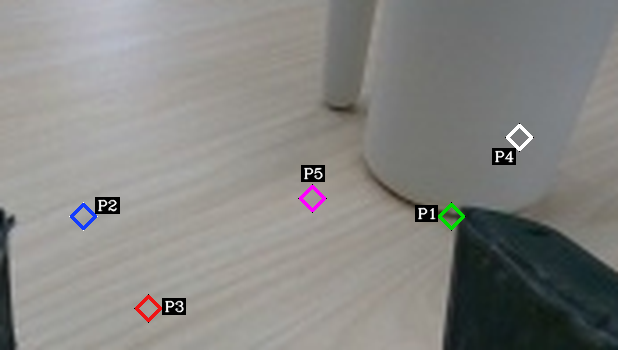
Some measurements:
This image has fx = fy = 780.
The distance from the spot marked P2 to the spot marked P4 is 15 centimeters.
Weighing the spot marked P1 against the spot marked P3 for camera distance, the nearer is the spot marked P3.
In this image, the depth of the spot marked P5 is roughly 29 centimeters.
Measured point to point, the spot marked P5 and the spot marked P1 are 5 centimeters apart.
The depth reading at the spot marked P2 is 27 centimeters.
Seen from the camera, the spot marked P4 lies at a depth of 27 centimeters.
